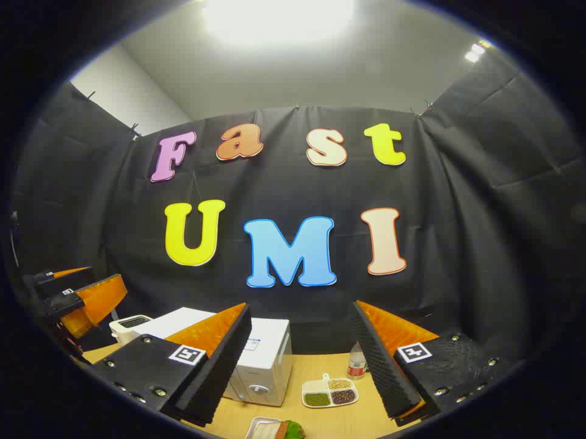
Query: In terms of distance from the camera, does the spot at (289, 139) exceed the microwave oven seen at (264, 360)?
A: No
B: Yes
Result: B
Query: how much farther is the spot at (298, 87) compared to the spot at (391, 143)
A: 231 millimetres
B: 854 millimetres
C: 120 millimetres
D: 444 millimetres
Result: B
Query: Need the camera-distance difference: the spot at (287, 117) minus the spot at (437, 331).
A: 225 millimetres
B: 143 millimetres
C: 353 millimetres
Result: C
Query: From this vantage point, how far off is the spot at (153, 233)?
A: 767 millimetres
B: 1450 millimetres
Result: A
